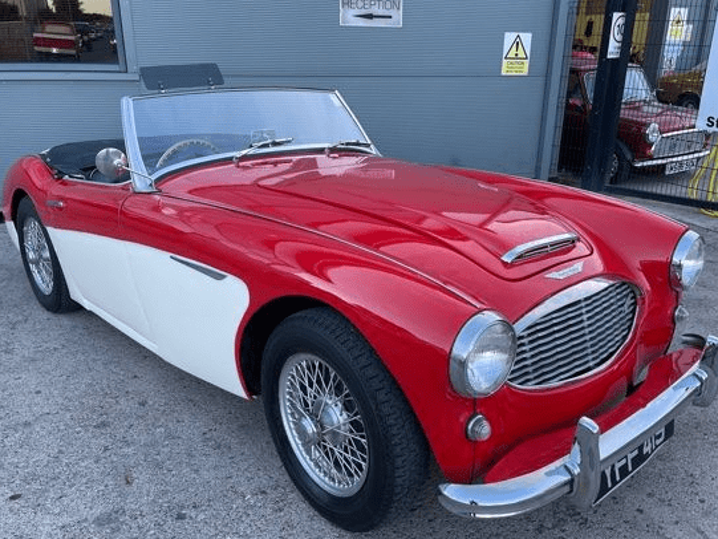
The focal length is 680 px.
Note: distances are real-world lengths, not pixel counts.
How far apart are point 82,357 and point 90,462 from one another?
1.06 meters

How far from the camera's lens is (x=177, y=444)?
116 inches

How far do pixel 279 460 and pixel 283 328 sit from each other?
776 mm

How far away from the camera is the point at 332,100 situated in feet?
12.6

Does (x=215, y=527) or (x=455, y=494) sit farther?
(x=215, y=527)

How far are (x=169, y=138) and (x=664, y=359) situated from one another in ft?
7.94

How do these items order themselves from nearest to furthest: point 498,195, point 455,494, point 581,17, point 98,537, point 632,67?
point 455,494 < point 98,537 < point 498,195 < point 632,67 < point 581,17

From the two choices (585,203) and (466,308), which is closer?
(466,308)

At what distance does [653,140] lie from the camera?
7.19 metres

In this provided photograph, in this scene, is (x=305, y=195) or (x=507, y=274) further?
(x=305, y=195)

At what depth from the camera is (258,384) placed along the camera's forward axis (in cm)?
273

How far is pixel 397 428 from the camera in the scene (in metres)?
2.01

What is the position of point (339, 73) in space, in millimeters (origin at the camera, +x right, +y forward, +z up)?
(-202, 7017, 2008)

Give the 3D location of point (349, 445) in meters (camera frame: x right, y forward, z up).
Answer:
(-0.03, 2.31, -0.60)

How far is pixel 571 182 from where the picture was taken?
26.5 ft

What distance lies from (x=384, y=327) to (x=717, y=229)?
5.41 meters

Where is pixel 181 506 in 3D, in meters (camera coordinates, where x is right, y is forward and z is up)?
(-0.67, 2.55, -0.89)

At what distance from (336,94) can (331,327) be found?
6.92 ft

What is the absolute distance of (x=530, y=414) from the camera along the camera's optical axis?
6.78 feet

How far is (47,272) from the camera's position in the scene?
4.26 meters

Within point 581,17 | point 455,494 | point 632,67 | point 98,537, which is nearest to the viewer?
point 455,494

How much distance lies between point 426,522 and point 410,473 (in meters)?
0.49

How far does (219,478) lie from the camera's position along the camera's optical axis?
107 inches
